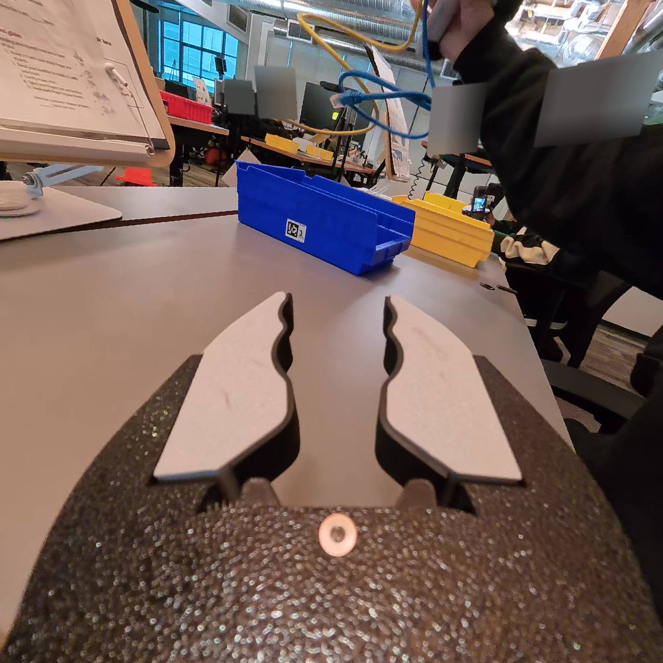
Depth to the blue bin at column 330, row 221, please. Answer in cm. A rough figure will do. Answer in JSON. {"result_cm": 48}
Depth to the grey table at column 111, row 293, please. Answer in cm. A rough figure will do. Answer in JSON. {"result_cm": 29}
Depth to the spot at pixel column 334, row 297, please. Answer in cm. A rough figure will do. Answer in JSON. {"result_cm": 41}
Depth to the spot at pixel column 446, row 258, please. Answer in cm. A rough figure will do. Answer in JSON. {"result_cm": 81}
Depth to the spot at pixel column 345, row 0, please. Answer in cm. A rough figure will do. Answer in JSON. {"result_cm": 464}
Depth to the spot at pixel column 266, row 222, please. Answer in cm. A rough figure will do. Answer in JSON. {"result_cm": 55}
